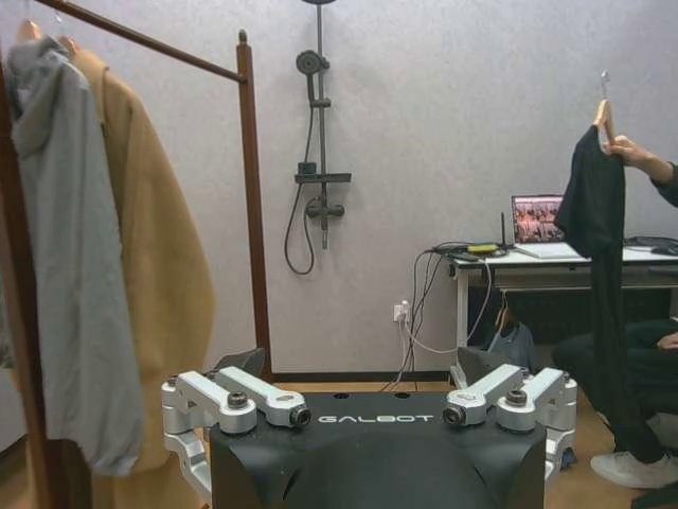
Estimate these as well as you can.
Find the distance between the surface at 397,81 and the camera.
170 cm.
Now determine: the surface at 324,59 or the surface at 100,294, which is farther from the camera?
The surface at 324,59.
distance camera the surface at 476,40
166 cm.
Does the camera see the surface at 473,185 at a greater distance than the surface at 642,399? Return a boolean.
True
Where along the depth axis is the surface at 357,215, counting from the camera?
179 cm.
